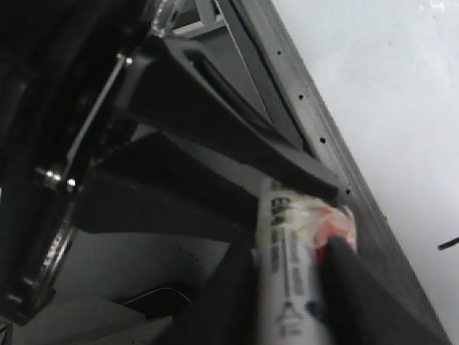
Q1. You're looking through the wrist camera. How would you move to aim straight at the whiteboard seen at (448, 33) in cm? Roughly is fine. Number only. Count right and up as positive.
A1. 8, 4

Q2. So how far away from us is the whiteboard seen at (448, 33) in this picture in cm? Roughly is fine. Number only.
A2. 23

